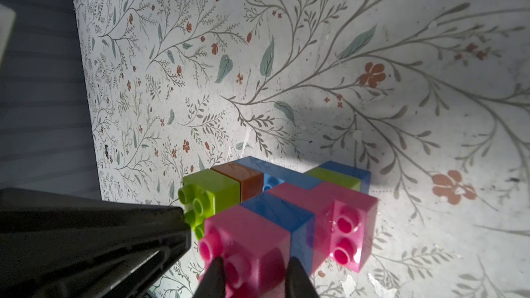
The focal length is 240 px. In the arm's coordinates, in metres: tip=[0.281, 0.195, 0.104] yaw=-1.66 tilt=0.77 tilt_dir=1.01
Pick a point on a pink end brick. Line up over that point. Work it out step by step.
Pink end brick: pixel (245, 231)
Spot straight below the gripper: (261, 269)
Gap right in the image ≈ -0.005 m
Gap up in the image ≈ 0.015 m
Image right, in the arm's axes = (cos(yaw), sin(yaw)) = (cos(-1.66), sin(-1.66)) = (-0.089, -0.996)
Image up, in the arm's axes = (-sin(yaw), cos(yaw)) = (0.996, -0.089)
Move = gap right × image right + gap up × image up = -0.005 × (-0.089, -0.996) + 0.015 × (0.996, -0.089) = (0.015, 0.004) m
Target = tip + move = (0.281, 0.195) + (0.015, 0.004) = (0.296, 0.199) m
Length of the move = √(0.015² + 0.004²) = 0.016 m
Lined up before moving (within 0.02 m)? 0.016 < 0.02, so yes
